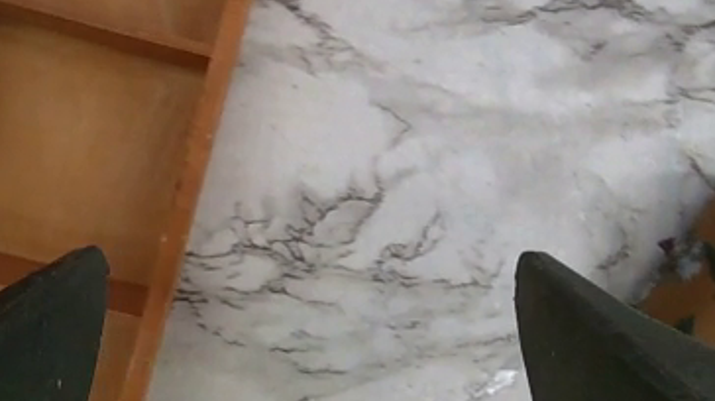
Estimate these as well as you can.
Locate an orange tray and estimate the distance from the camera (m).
(224, 63), 0.234 m

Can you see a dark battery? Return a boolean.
False

